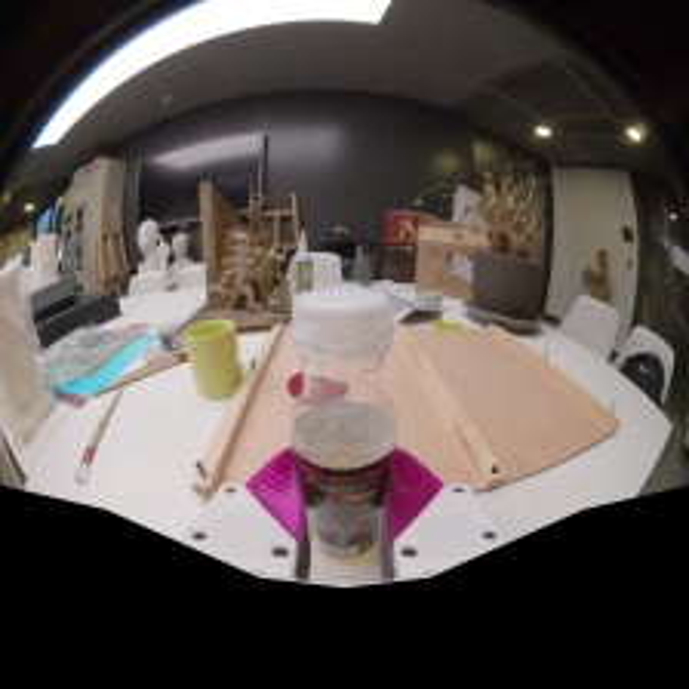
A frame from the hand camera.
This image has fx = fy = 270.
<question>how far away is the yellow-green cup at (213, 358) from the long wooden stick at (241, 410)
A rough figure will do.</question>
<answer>8 cm</answer>
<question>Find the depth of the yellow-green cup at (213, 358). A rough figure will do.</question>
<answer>33 cm</answer>
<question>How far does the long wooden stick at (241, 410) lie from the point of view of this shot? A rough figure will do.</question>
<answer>30 cm</answer>
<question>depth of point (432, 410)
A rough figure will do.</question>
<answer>34 cm</answer>
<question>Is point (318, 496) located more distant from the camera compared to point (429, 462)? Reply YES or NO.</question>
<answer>NO</answer>
